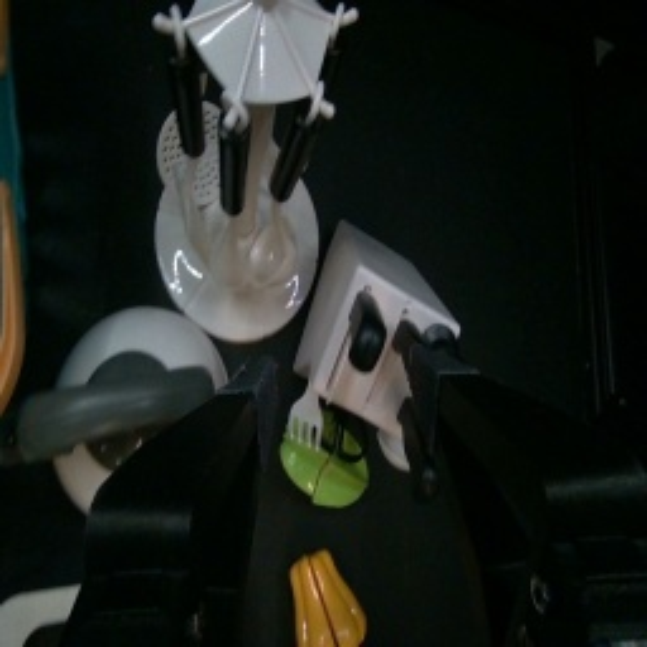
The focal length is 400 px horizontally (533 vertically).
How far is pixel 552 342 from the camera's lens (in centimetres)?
39.8

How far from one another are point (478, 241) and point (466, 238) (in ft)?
0.047

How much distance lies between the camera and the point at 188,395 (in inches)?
8.62

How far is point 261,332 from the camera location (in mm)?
319

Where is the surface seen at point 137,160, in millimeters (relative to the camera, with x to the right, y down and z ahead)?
(-155, -101, 326)

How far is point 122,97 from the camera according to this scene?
1.091 feet

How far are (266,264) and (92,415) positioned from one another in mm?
127

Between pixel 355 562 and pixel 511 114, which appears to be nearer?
pixel 355 562

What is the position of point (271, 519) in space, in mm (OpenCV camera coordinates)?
(-42, 115, 308)

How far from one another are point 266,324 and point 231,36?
0.623 feet

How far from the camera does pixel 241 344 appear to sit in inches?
12.71

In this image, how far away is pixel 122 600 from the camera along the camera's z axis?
6.9 centimetres

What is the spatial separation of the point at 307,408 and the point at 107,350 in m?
0.136

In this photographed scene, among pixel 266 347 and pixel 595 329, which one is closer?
pixel 266 347

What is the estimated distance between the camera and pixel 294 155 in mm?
183

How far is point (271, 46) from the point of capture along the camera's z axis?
153 mm

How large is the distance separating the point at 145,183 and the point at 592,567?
1.124 feet

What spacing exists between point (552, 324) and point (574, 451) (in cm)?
37.0

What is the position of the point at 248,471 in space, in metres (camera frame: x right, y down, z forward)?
(-0.022, 0.033, 0.117)

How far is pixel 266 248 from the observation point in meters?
0.269

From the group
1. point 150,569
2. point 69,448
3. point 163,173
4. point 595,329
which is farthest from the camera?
point 595,329

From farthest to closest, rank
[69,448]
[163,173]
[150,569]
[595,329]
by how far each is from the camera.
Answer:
[595,329]
[163,173]
[69,448]
[150,569]

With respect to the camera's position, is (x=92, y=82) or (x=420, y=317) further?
(x=92, y=82)
